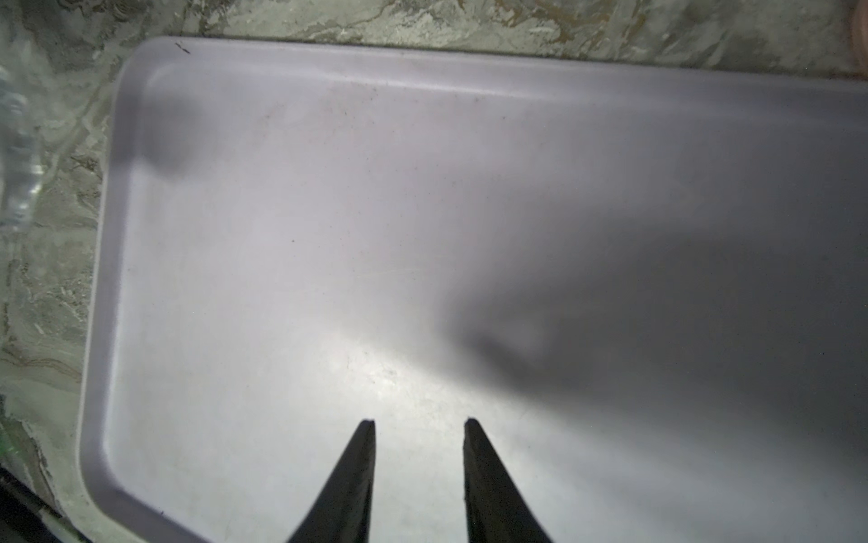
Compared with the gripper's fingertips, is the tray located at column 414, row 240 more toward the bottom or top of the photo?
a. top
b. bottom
a
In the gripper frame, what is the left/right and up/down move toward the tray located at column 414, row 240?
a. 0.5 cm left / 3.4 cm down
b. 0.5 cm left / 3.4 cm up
b
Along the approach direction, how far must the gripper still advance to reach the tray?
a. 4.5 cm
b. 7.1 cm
b
